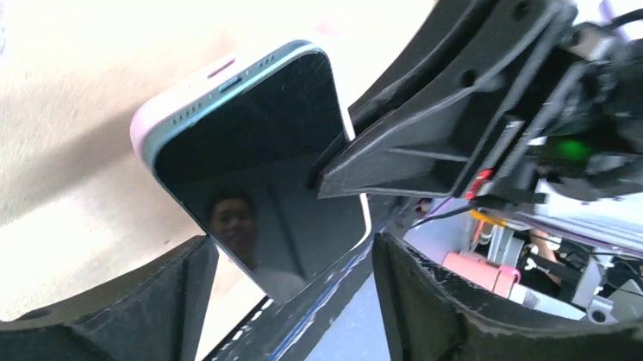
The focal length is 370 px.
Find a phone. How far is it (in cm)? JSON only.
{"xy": [234, 133], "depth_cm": 12.3}
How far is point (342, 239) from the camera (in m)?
0.209
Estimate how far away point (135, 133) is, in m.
0.113
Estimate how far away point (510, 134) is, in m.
0.177
